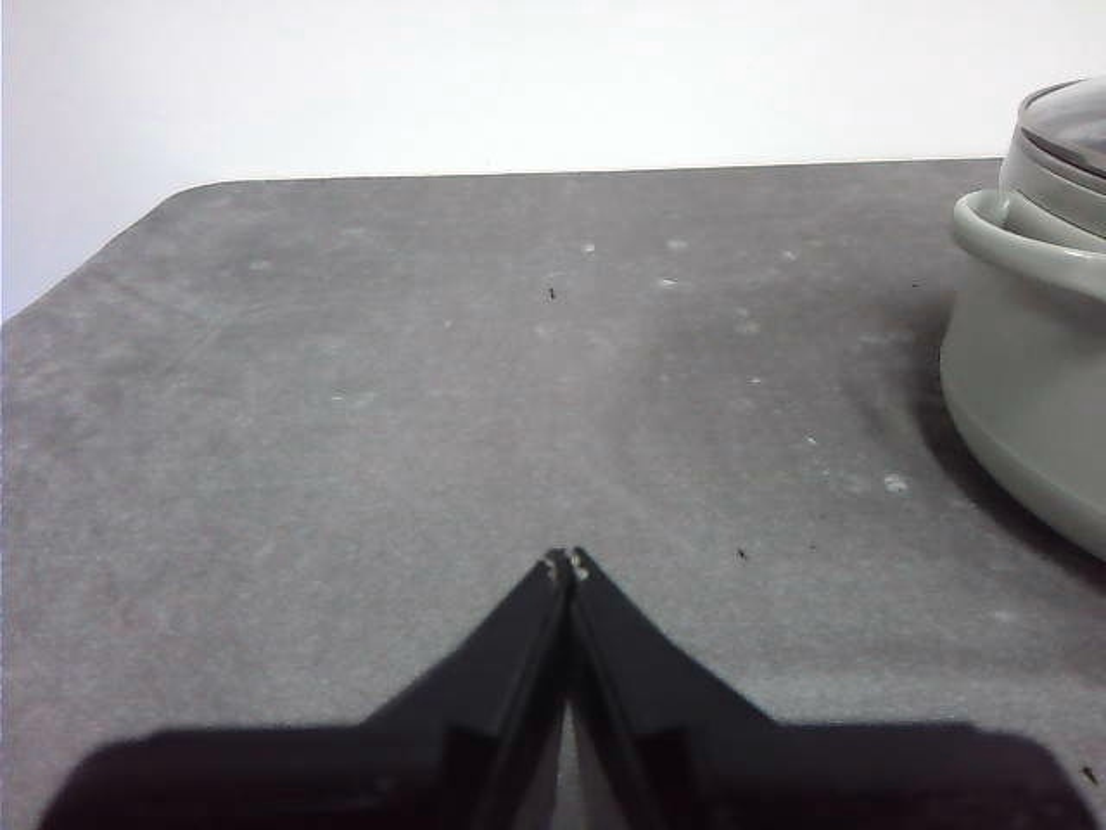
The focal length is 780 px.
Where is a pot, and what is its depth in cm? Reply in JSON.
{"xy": [1037, 398], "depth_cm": 28.8}
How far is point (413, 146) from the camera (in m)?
0.73
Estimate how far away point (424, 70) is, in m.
0.69
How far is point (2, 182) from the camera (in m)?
0.72
